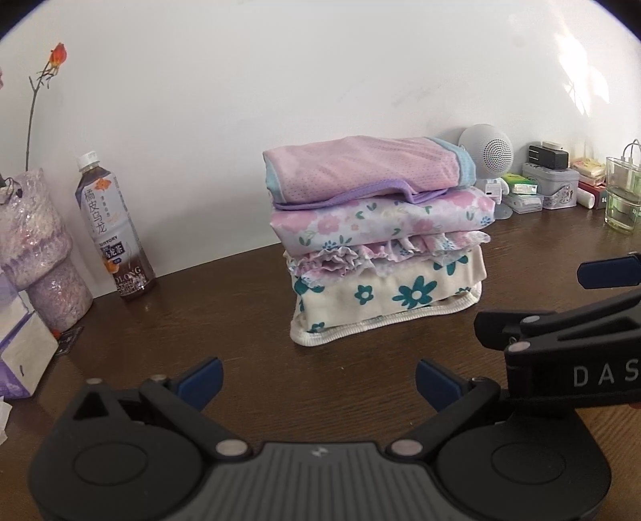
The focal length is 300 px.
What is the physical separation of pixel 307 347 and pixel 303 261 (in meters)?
0.070

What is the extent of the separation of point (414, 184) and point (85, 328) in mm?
440

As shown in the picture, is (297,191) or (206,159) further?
(206,159)

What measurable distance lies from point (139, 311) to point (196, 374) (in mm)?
284

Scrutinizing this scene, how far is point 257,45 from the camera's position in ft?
0.906

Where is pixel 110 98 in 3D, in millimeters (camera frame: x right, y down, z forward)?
(-287, -262, 267)

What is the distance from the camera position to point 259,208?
397 millimetres

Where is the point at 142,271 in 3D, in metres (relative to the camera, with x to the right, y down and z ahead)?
(-0.246, -0.026, 0.361)

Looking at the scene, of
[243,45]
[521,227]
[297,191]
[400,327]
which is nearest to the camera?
[297,191]

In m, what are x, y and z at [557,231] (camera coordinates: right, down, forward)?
(0.330, -0.083, 0.313)

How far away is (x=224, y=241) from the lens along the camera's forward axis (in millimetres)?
413

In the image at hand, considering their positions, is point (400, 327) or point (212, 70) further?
point (212, 70)

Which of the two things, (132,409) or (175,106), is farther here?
(175,106)

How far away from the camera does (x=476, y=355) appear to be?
194 millimetres

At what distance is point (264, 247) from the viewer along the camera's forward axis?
1.333 feet

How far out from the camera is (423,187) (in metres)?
0.202

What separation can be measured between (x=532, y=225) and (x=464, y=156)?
0.232m

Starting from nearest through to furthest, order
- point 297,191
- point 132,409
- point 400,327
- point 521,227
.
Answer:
point 132,409
point 297,191
point 400,327
point 521,227

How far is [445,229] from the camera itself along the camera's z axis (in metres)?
0.205

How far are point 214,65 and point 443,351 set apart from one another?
15.99 inches

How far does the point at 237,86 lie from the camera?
11.93 inches

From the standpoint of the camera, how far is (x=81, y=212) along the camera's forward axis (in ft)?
0.939

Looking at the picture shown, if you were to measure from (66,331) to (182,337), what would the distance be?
249 millimetres
